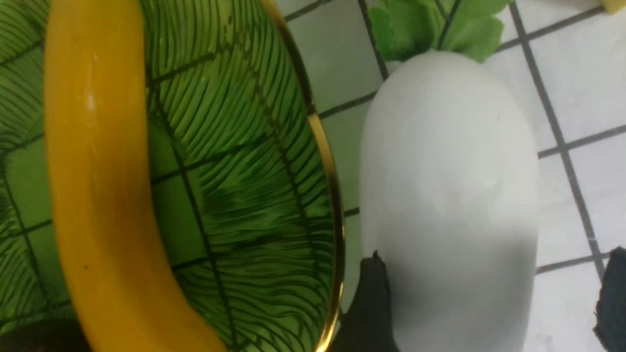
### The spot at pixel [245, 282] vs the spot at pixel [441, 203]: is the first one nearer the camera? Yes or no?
No.

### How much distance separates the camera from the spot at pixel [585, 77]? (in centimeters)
Depth: 15.2 centimetres.

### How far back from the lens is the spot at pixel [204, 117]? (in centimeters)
Maybe 19.3 centimetres.

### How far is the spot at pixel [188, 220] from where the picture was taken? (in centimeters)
20.1 centimetres.

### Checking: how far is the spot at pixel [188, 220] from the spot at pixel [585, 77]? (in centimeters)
Roughly 16.7 centimetres.

